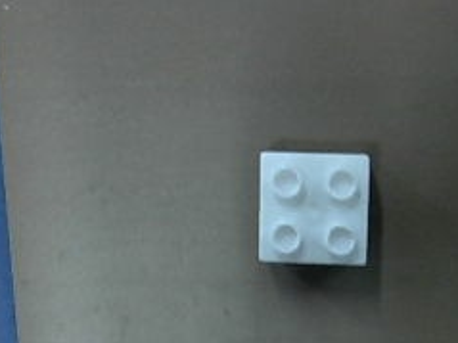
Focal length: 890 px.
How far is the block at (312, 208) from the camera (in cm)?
27.8
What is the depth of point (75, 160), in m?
0.294
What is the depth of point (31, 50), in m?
0.289
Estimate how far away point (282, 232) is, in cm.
27.9
